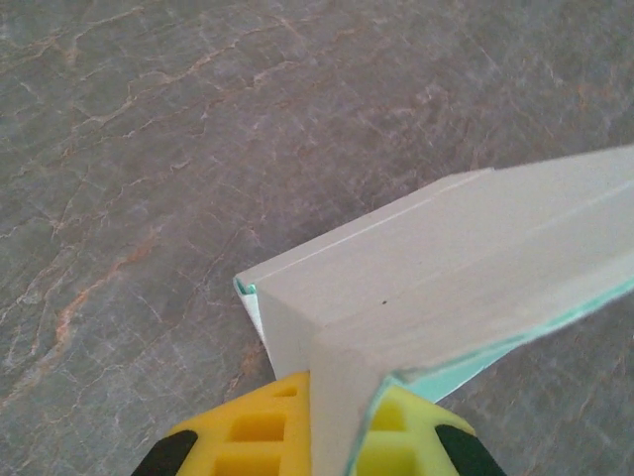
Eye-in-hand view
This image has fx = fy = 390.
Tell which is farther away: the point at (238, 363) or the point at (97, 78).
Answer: the point at (97, 78)
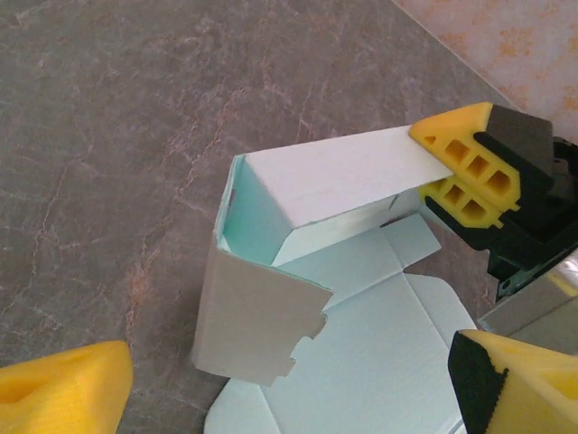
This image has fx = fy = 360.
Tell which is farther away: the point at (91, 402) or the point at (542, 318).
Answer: the point at (542, 318)
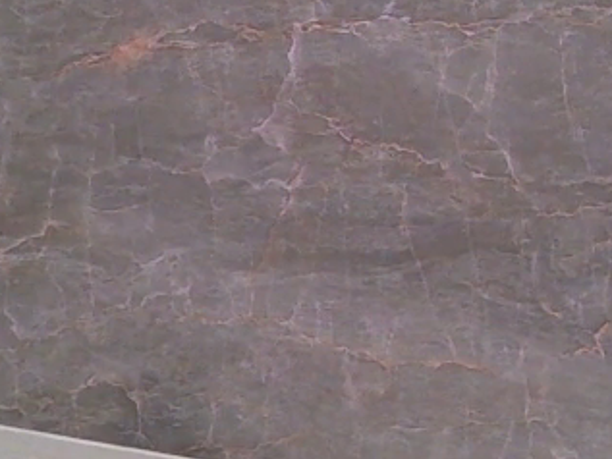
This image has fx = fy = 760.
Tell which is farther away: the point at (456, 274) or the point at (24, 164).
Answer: the point at (24, 164)
